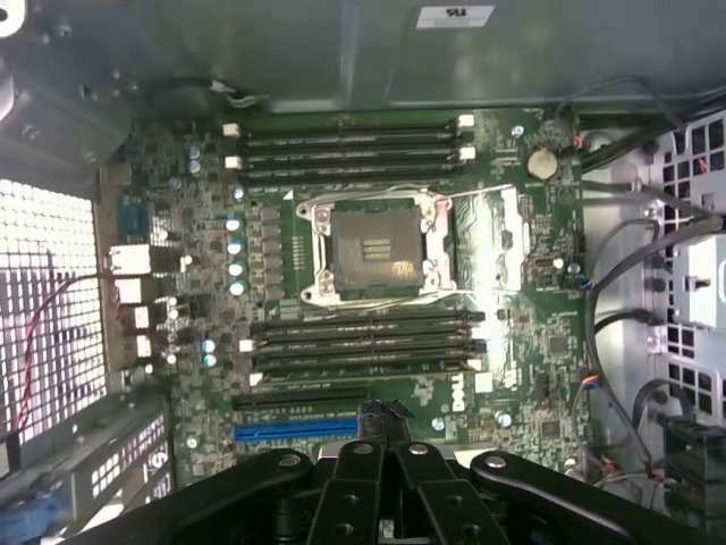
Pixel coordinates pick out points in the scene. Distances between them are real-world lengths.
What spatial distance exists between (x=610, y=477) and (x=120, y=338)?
1.084ft

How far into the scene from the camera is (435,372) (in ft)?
0.879

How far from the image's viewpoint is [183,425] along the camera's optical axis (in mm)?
294

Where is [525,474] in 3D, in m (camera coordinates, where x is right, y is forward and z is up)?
(0.035, 0.096, -0.042)

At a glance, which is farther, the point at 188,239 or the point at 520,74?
the point at 188,239

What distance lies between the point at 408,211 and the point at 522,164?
8.4 cm

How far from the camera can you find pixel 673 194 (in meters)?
0.305

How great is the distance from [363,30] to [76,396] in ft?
0.743

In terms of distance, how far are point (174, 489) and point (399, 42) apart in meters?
0.301

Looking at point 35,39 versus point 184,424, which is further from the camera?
point 184,424

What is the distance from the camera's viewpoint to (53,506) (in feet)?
0.593

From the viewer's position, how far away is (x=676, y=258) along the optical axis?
233 mm

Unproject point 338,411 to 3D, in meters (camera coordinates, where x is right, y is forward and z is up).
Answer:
(-0.016, 0.297, -0.089)

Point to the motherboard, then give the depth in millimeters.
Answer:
(511,376), 305 millimeters

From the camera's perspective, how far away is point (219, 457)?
11.63 inches

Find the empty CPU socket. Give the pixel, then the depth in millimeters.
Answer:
(374, 251), 294 millimeters

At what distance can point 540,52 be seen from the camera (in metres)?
0.226

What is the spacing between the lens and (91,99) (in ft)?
0.669

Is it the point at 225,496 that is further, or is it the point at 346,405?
the point at 346,405
